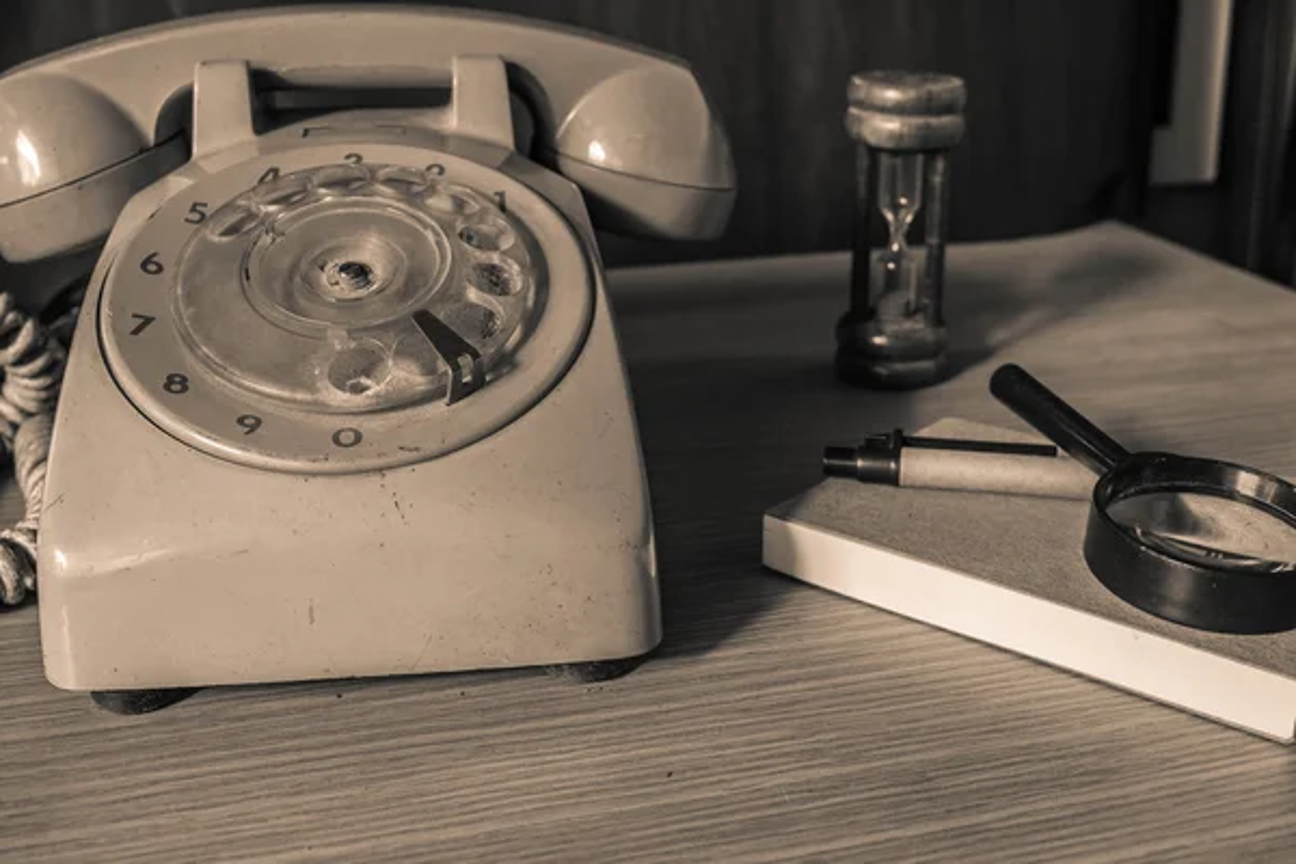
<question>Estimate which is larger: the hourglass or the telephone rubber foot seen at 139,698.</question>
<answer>the hourglass</answer>
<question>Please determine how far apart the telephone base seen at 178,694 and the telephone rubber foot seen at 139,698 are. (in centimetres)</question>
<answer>Roughly 1.0 cm in a straight line.</answer>
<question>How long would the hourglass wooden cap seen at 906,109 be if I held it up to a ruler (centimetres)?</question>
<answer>I'd put the hourglass wooden cap seen at 906,109 at 3.4 cm.</answer>
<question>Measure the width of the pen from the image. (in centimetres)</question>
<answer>1.2 cm, roughly.</answer>
